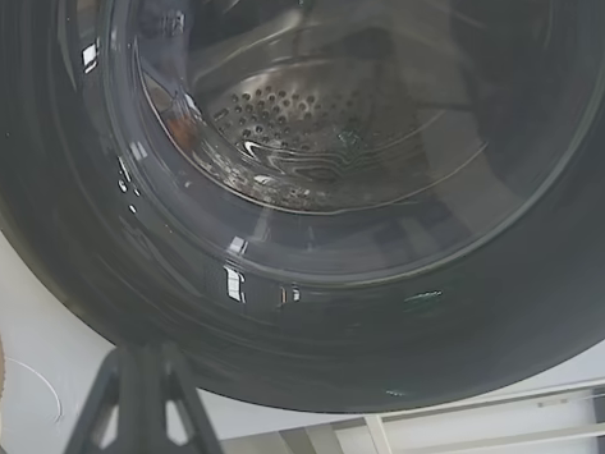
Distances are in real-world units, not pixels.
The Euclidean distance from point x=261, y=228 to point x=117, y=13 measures 17.2cm.
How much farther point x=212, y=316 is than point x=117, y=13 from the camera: 6.6cm.
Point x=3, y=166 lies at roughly 36.3cm from the camera.
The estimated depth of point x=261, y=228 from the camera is 44.1cm.
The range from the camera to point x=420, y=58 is 39.3cm.
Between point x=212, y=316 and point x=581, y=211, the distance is 23.0cm.
